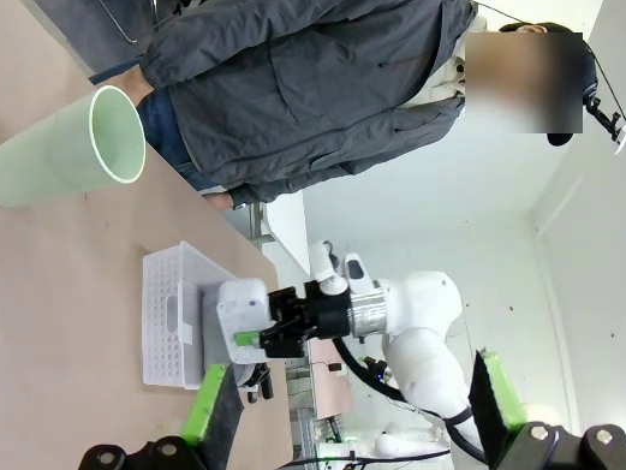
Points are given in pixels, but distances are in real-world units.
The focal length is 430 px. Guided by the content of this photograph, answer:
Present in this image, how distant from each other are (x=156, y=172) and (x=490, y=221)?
371.4cm

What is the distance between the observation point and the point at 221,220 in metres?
0.979

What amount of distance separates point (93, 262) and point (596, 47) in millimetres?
3068

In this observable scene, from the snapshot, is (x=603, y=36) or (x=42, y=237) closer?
(x=42, y=237)

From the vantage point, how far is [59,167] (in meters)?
0.320

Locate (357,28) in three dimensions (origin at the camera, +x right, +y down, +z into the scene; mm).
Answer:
(75, -361, 697)

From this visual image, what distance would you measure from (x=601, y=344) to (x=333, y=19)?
119.66 inches

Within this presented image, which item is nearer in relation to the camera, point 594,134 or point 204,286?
point 204,286

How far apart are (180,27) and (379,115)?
41.4 centimetres

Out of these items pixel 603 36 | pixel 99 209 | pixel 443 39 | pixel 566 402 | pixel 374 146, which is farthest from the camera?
pixel 566 402

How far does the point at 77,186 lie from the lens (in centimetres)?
34.1

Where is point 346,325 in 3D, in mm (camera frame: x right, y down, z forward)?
(48, 130, 615)

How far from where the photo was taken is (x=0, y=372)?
0.322 metres

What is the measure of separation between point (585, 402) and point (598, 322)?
0.718m

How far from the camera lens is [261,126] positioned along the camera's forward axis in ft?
2.598

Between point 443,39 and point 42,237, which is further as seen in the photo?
point 443,39

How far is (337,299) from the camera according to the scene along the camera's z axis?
2.004ft

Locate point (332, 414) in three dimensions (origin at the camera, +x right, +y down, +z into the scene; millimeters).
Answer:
(98, 961, 2193)

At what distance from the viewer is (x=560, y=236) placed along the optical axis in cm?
326.3

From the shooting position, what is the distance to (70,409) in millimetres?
404

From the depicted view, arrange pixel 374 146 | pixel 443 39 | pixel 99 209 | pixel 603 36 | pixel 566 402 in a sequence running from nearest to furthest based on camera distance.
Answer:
pixel 99 209
pixel 443 39
pixel 374 146
pixel 603 36
pixel 566 402

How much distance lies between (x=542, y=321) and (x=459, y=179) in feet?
4.843

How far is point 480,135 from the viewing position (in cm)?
295.3
